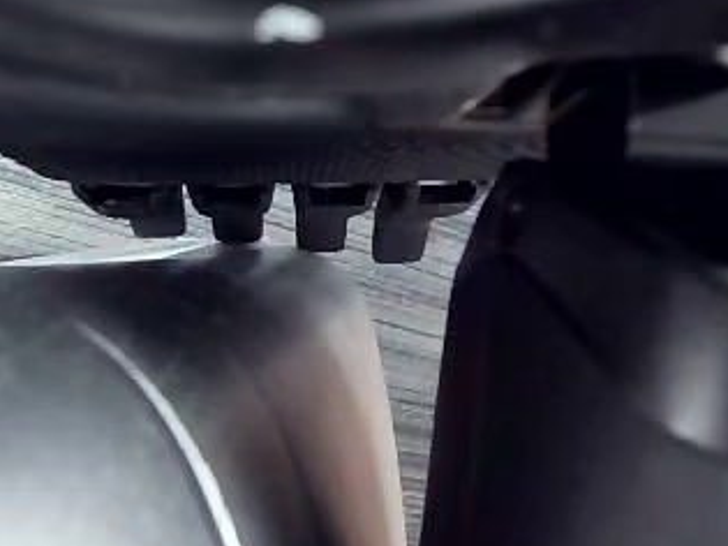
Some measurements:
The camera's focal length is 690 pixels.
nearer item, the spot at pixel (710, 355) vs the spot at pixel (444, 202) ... The spot at pixel (710, 355).
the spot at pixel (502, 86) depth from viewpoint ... 6.3 centimetres.
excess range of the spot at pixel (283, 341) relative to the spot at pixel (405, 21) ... 5.5 centimetres.
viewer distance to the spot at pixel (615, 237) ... 5.0 centimetres.
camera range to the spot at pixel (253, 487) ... 6.6 centimetres.
